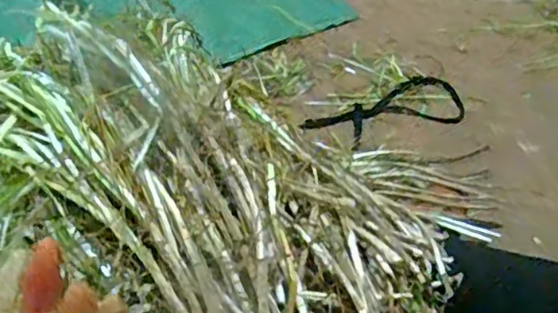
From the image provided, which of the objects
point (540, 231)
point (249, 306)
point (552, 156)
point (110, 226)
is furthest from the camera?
point (552, 156)

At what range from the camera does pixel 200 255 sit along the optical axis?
1.544ft

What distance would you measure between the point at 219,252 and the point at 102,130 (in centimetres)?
16.9

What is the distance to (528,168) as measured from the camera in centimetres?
109.6

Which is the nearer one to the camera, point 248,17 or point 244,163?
point 244,163

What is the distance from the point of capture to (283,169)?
21.29 inches

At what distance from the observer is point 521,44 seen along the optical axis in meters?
1.399

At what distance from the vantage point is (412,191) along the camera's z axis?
3.140 ft

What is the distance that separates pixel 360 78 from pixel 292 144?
2.313ft

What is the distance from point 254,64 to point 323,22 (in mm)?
255

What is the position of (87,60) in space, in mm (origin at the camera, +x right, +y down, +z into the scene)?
(-200, -100, 603)

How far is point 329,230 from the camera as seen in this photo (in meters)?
0.490

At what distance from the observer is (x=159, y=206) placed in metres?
0.493

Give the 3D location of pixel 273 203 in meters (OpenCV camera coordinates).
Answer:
(-0.005, 0.039, 0.480)

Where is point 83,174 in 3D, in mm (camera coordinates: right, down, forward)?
(-176, 16, 518)

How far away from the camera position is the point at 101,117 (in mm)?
546

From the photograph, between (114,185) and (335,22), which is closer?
(114,185)

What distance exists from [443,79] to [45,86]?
92.0cm

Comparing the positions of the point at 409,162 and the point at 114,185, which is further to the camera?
the point at 409,162

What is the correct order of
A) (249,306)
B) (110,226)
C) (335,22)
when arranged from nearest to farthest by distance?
(249,306), (110,226), (335,22)

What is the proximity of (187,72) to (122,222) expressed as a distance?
0.553ft

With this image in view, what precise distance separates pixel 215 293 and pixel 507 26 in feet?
4.089

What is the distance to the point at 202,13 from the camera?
1.509m
